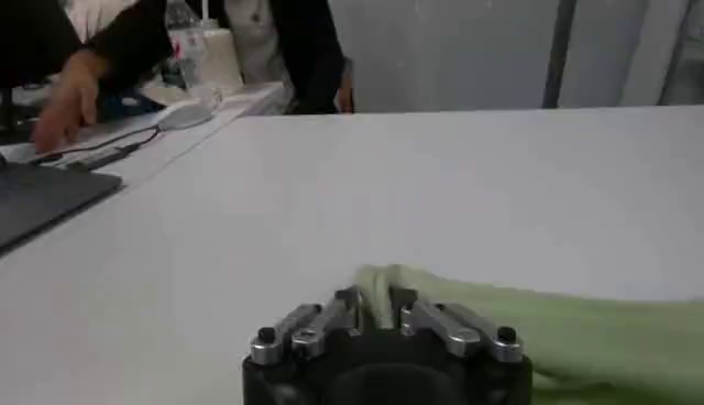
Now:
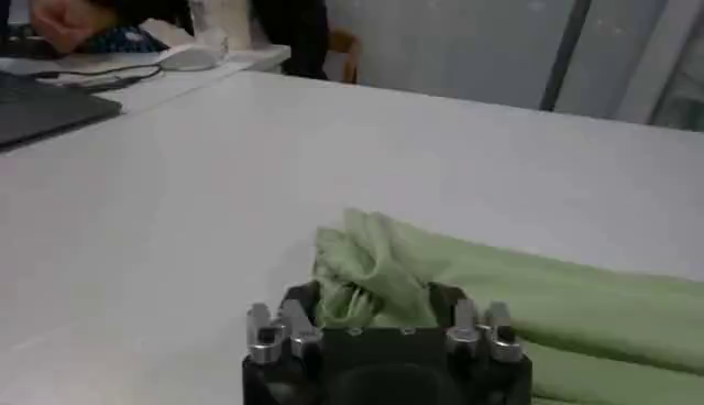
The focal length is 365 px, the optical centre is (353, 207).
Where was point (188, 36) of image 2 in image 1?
[181, 92]
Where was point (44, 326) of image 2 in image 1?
out of view
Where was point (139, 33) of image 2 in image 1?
[135, 97]
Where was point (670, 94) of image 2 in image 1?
[680, 59]
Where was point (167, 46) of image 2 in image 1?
[164, 105]
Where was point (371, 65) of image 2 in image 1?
[366, 82]
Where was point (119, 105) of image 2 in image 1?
[119, 178]
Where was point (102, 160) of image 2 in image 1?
[107, 243]
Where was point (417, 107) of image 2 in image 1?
[419, 127]
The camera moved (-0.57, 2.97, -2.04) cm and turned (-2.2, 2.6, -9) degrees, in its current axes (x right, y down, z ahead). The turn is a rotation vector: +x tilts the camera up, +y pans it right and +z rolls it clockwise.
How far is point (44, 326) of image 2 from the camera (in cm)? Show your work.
Match in image 1: out of view, so can't triangulate
Depth by eye ≈ 19.9 cm
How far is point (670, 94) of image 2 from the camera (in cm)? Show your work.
Match in image 1: (680, 59)
Lens distortion: small
Without the rotation = (680, 59) rotated by (2.2, -2.6, 9) degrees = (675, 99)
Disparity in x = 675 - 670 = 5 px, too small to triangulate
Depth by eye ≈ 129.8 cm
